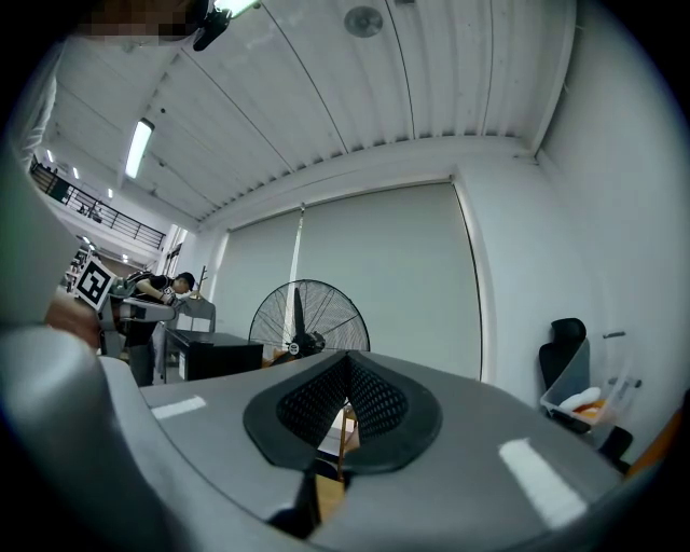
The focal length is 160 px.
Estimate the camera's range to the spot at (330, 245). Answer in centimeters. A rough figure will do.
166 centimeters.
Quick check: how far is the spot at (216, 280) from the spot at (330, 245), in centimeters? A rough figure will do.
221 centimeters
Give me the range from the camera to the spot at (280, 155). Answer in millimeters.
1571 millimeters, roughly.
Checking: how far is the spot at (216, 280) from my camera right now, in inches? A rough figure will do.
Roughly 91 inches from the viewpoint.
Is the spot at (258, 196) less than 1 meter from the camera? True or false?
false
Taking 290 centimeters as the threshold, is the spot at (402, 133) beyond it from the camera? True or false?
false
